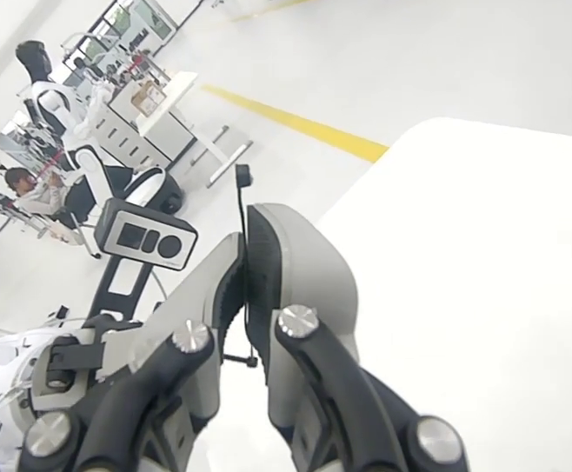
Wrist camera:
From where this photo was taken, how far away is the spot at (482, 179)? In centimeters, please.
52.4 centimeters
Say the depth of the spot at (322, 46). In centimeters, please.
314.5 centimeters
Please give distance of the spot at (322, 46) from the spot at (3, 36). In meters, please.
5.992 meters
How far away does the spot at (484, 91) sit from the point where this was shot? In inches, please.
66.1 inches
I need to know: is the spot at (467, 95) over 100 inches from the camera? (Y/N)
N
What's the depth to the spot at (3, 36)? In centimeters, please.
587.1 centimeters
